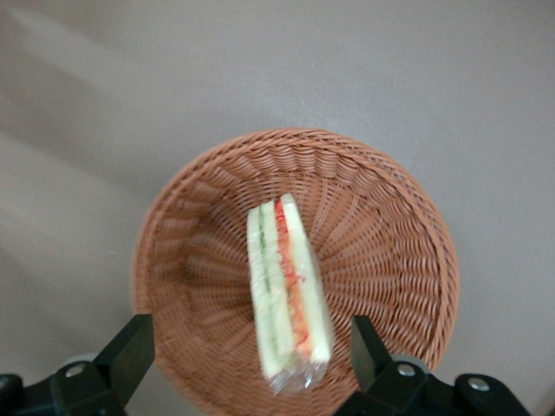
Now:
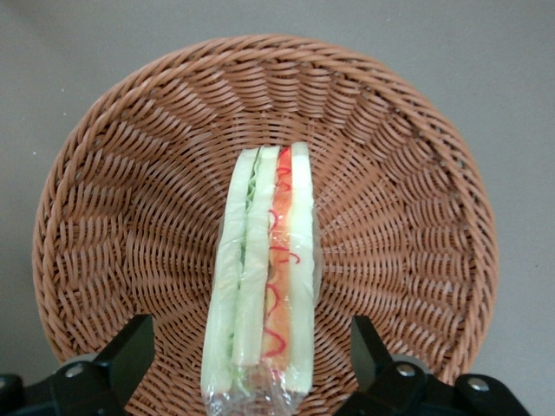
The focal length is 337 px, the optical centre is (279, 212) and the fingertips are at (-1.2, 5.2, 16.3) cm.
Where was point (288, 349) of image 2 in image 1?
[309, 338]
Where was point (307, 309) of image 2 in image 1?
[316, 311]
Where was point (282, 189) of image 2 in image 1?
[282, 233]
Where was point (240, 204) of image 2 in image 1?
[257, 252]
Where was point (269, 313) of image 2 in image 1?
[293, 319]
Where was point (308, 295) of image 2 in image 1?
[315, 301]
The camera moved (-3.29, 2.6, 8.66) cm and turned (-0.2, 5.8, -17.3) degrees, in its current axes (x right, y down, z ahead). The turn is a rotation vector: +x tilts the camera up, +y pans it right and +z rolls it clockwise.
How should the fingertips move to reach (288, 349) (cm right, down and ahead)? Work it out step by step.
Same point in image 1: (309, 338)
Lens distortion: small
With the camera's turn undone = (309, 338) rotated by (0.2, -5.8, 17.3) degrees = (237, 335)
Shift in x = 237 − 288 = -51 px
Pixels from centre = 237 − 279 = -42 px
Depth = (focal length × move right − pixels from centre × move ahead) ÷ shift = (337 × (-3.29) − (-42) × 8.66) ÷ (-51) = (-1108.73 − (-363.72)) ÷ (-51) = -745.01 ÷ (-51) = 14.6 cm
Right of the camera = (x − centre x) × depth ÷ focal length = (288 − 279) × 14.6 ÷ 337 = 0.4 cm
Down from the camera = (y − centre y) × depth ÷ focal length = (349 − 212) × 14.6 ÷ 337 = 5.9 cm
Offset = (right, down, depth) − fingertips = (0.4, 5.9, 14.6) − (-1.2, 5.2, 16.3) = (1.6, 0.7, -1.7) cm
Between the fingers? yes
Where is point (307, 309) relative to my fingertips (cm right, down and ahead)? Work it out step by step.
Same point in image 1: (316, 311)
Lens distortion: small
With the camera's turn undone = (316, 311) rotated by (0.2, -5.8, 17.3) degrees = (251, 311)
Shift in x = 251 − 307 = -56 px
Pixels from centre = 251 − 279 = -28 px
Depth = (focal length × move right − pixels from centre × move ahead) ÷ shift = (337 × (-3.29) − (-28) × 8.66) ÷ (-56) = (-1108.73 − (-242.48)) ÷ (-56) = -866.25 ÷ (-56) = 15.5 cm
Right of the camera = (x − centre x) × depth ÷ focal length = (307 − 279) × 15.5 ÷ 337 = 1.3 cm
Down from the camera = (y − centre y) × depth ÷ focal length = (309 − 212) × 15.5 ÷ 337 = 4.5 cm
Offset = (right, down, depth) − fingertips = (1.3, 4.5, 15.5) − (-1.2, 5.2, 16.3) = (2.5, -0.7, -0.8) cm
Between the fingers? maybe
